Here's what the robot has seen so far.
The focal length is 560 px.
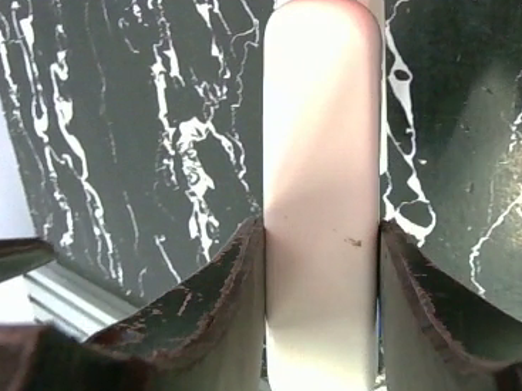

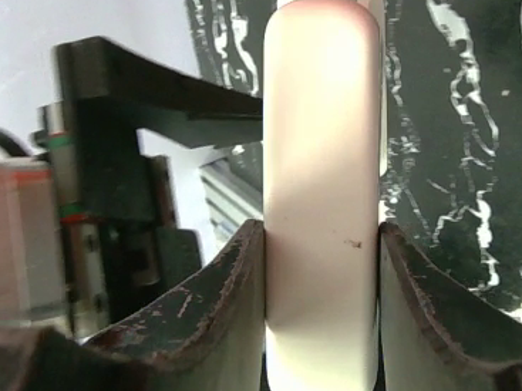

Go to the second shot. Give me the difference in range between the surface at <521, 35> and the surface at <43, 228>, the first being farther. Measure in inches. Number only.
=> 3.3
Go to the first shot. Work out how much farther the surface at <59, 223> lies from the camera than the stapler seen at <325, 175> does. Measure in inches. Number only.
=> 14.6
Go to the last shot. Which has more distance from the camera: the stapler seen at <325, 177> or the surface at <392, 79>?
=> surface at <392, 79>
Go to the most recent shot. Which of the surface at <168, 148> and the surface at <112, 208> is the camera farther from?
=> surface at <168, 148>
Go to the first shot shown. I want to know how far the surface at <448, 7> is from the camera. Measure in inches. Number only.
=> 7.8
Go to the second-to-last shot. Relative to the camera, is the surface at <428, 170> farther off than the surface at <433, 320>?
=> yes
